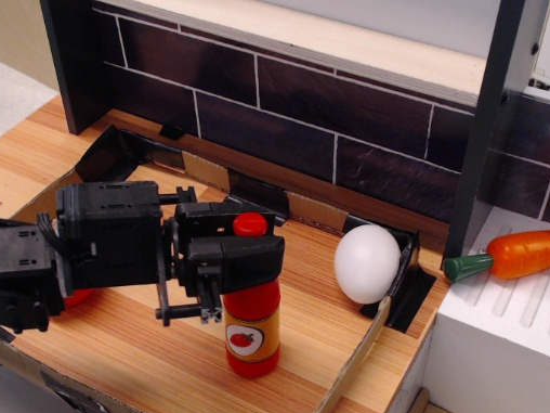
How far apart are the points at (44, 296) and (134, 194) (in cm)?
6.9
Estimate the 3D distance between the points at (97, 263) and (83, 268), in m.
0.007
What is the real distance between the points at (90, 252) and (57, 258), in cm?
1.5
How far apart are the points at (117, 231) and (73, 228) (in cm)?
2.0
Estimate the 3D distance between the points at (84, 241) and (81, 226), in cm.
0.9
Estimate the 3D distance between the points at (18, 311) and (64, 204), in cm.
6.0
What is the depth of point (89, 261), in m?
0.314
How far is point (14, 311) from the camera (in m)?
0.318
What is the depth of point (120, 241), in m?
0.310
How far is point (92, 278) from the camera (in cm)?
32.0
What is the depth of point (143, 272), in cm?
32.6
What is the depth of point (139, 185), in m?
0.321
